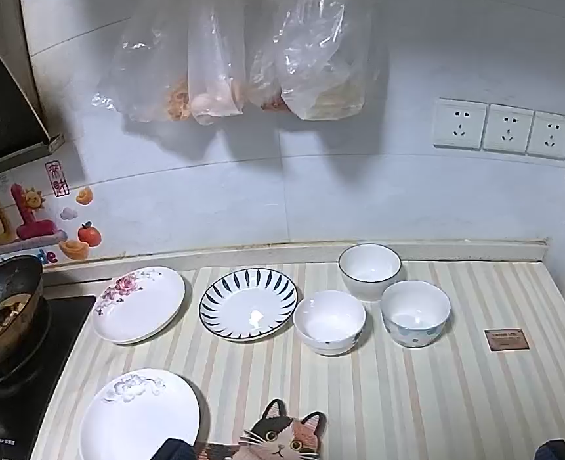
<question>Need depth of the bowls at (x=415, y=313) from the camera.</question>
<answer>That's 68.6 cm.</answer>
